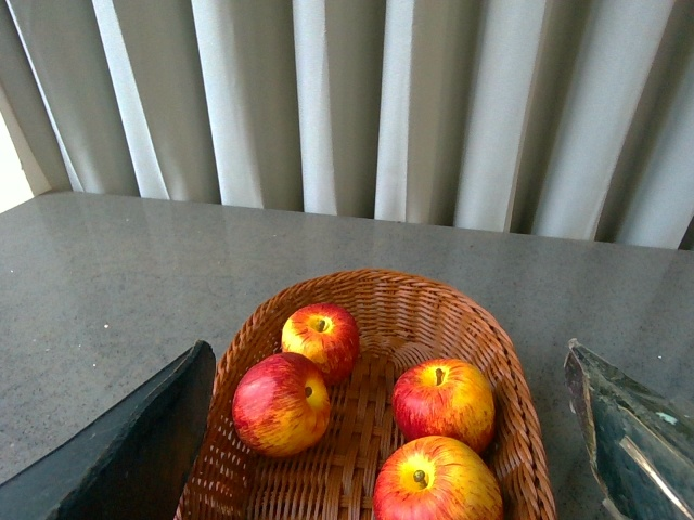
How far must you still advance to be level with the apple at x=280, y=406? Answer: About 0.127 meters.
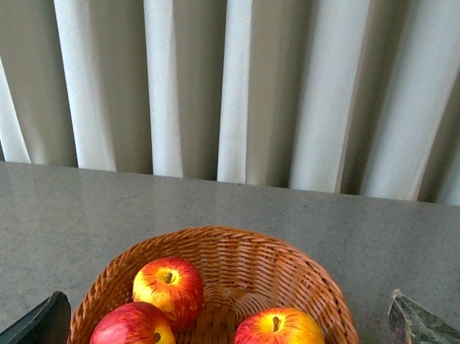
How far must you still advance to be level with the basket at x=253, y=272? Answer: About 0.278 meters.
